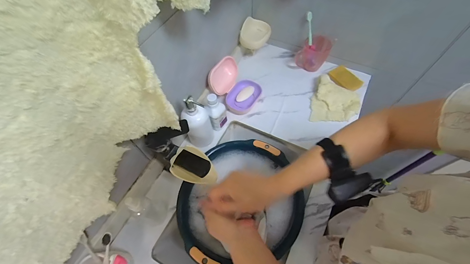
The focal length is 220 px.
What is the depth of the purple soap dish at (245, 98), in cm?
75.0
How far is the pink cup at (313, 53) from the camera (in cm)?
79.7
